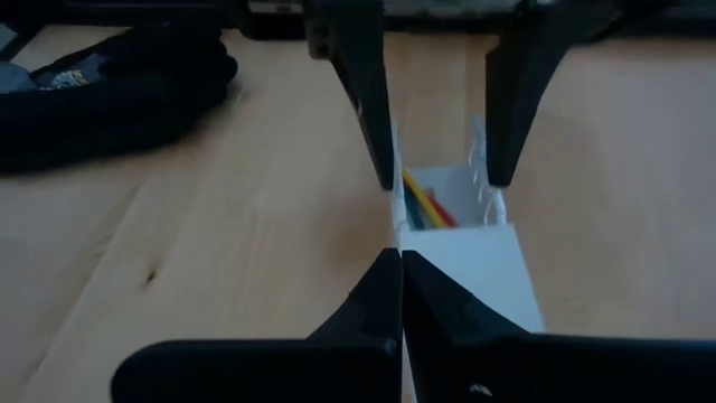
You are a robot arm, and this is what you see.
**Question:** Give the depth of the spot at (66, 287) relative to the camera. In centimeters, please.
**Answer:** 21.7 centimeters.

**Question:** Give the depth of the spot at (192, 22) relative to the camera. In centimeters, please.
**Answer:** 28.7 centimeters.

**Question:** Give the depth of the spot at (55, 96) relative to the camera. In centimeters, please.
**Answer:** 24.1 centimeters.

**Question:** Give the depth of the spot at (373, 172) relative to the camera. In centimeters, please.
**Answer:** 24.9 centimeters.

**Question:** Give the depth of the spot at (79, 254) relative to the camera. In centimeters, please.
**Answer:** 22.9 centimeters.

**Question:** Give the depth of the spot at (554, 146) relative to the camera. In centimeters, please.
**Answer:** 25.0 centimeters.

